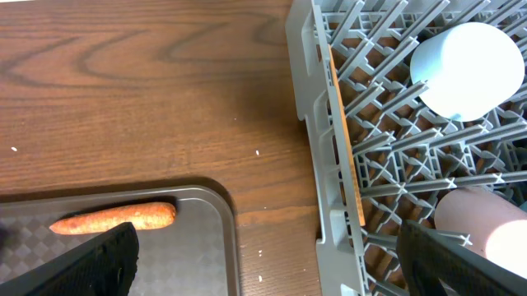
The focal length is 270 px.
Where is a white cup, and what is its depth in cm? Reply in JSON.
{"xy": [467, 61], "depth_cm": 28.7}
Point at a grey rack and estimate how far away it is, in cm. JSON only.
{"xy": [426, 154], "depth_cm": 34.6}
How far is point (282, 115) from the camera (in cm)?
36.0
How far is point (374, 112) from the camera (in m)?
0.364
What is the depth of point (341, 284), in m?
0.260
